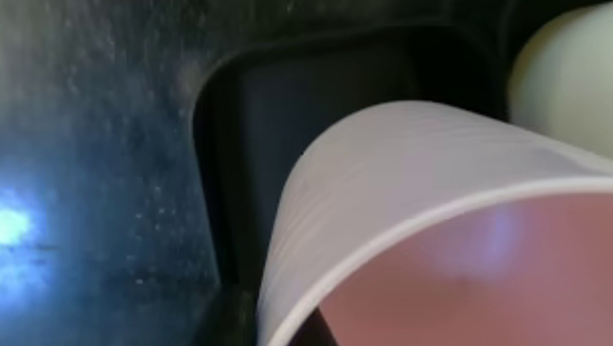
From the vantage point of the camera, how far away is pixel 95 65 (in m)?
0.204

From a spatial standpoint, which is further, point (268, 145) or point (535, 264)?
point (268, 145)

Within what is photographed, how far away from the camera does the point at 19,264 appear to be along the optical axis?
0.696ft

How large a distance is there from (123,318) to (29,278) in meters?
0.036

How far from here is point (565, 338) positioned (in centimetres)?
14.6

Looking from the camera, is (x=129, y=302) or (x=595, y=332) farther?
(x=129, y=302)

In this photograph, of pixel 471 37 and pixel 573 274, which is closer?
pixel 573 274

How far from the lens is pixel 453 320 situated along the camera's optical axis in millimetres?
157

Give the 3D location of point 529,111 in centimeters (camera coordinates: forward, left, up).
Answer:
(22.3, -7.2, 2.1)

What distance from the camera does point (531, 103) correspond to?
0.729ft

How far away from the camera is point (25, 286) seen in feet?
0.704

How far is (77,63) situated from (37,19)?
0.019m

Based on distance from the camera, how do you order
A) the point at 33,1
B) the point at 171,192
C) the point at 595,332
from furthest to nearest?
the point at 171,192 → the point at 33,1 → the point at 595,332

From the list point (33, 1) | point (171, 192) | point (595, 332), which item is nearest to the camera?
point (595, 332)

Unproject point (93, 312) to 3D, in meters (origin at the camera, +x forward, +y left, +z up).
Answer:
(0.224, 0.075, -0.049)

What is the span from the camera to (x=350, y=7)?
0.732ft

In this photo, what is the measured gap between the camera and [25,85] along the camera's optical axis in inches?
7.87

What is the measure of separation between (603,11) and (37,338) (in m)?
0.215

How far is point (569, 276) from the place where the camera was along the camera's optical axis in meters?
0.149

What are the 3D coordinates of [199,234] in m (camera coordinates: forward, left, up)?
(0.228, 0.038, -0.021)

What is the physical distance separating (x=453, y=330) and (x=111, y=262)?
0.394ft

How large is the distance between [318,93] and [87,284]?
0.104 m

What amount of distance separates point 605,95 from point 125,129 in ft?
0.472
